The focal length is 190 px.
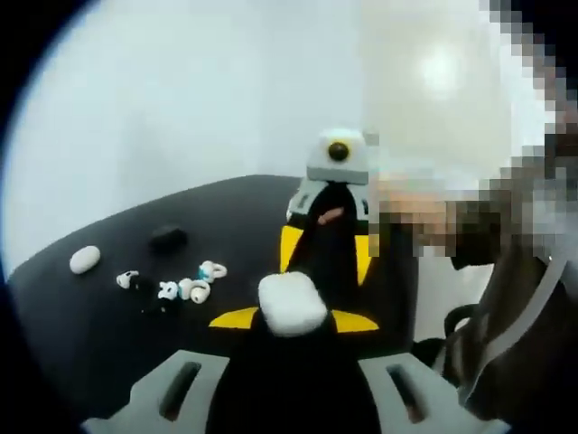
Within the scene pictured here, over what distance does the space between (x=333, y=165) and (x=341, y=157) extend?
0.01 meters

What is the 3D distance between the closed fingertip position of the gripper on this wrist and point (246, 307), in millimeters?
42

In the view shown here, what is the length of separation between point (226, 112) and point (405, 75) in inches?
26.23

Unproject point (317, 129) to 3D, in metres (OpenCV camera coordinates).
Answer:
(0.080, -0.337, 0.640)

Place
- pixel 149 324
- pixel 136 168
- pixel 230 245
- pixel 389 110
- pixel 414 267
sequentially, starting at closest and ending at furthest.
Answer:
pixel 149 324, pixel 414 267, pixel 230 245, pixel 136 168, pixel 389 110

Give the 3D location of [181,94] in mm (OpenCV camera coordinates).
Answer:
(-382, -426, 447)

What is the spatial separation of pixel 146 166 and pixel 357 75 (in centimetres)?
75.5

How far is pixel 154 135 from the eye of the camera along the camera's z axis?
43.2 cm

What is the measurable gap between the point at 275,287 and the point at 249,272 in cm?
6.4

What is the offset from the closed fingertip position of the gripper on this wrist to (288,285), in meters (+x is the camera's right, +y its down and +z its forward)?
(-0.002, -0.007, 0.003)

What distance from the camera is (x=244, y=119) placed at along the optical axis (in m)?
0.70

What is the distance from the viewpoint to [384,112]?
1.682 feet

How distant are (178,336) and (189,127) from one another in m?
0.65

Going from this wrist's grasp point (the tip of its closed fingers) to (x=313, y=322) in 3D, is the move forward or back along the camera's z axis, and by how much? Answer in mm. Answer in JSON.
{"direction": "back", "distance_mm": 21}

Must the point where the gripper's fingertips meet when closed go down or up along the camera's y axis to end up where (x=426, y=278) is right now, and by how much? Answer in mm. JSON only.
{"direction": "down", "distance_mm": 161}

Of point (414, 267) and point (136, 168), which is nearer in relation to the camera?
point (414, 267)

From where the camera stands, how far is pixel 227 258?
8.08 inches

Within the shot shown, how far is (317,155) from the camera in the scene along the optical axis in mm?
207

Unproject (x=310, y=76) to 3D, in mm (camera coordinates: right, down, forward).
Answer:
(55, -545, 565)

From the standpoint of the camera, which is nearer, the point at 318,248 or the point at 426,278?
the point at 318,248

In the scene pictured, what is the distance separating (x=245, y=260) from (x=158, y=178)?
51.6 cm

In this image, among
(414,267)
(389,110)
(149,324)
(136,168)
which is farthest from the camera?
(389,110)

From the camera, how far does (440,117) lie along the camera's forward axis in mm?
417

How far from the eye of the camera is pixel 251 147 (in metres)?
0.78

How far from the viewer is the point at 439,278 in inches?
21.95

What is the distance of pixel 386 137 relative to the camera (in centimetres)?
54.5

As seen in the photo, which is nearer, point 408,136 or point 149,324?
point 149,324
